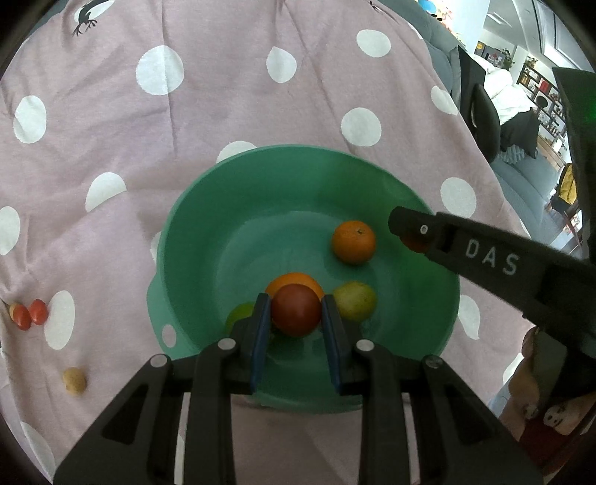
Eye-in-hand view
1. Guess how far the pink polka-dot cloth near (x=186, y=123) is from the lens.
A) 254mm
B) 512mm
A) 254mm
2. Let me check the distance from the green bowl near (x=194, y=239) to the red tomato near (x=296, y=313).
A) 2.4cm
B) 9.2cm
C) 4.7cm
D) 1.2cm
B) 9.2cm
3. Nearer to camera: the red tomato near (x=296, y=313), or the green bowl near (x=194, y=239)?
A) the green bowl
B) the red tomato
B) the red tomato
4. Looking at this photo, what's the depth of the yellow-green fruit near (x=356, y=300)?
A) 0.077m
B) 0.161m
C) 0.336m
B) 0.161m
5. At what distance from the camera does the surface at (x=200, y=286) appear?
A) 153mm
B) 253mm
A) 153mm
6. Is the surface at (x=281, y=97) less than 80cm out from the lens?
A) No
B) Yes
B) Yes
